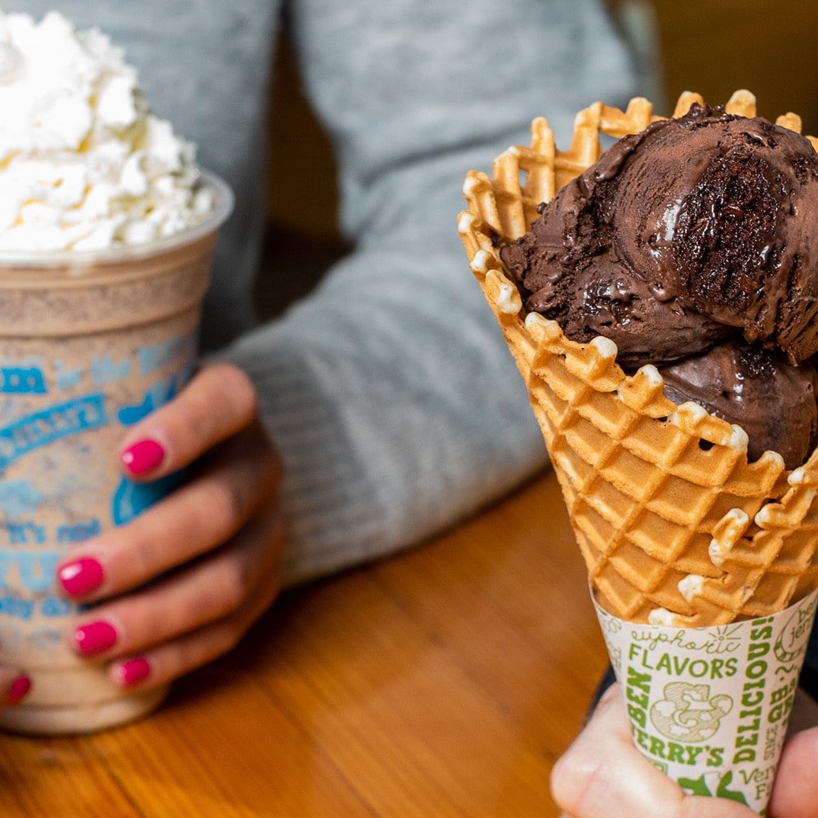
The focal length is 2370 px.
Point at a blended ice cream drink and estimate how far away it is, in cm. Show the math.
Position in the image: (39, 324)
Opposite edges: (34, 730), (39, 20)
Size in pixels = √((39 - 34)² + (730 - 20)²) = 710 px
Real size ≈ 19.5 cm
Depth = focal length · real size / size in pixels = 2370 · 19.5 / 710 = 65.1 cm
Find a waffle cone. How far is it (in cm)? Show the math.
Position in the image: (669, 451)
Opposite edges: (532, 124), (774, 610)
Size in pixels = √((774 - 532)² + (610 - 124)²) = 543 px
Real size ≈ 12.2 cm
Depth = focal length · real size / size in pixels = 2370 · 12.2 / 543 = 53.2 cm
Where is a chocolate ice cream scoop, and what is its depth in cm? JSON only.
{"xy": [698, 243], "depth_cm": 51.1}
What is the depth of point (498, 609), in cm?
75.1
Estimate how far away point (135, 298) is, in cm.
64.8
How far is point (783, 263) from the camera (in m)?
0.507
